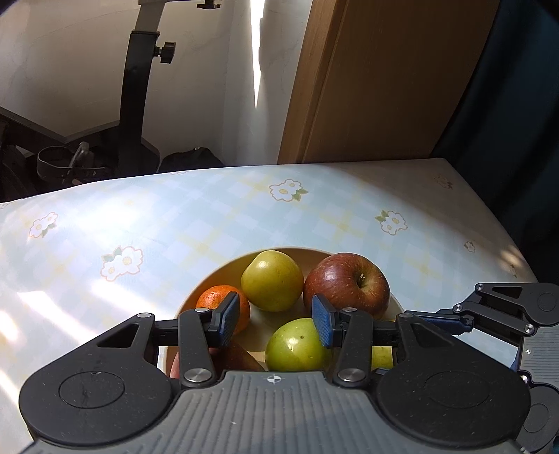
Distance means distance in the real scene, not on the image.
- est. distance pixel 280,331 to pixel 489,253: 360 mm
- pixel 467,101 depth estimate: 348 mm
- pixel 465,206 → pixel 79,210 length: 567 mm
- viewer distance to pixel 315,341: 146 mm
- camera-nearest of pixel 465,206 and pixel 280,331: Pixel 280,331
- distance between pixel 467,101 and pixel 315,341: 511 mm
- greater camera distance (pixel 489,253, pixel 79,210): Pixel 489,253
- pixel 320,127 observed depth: 332 mm
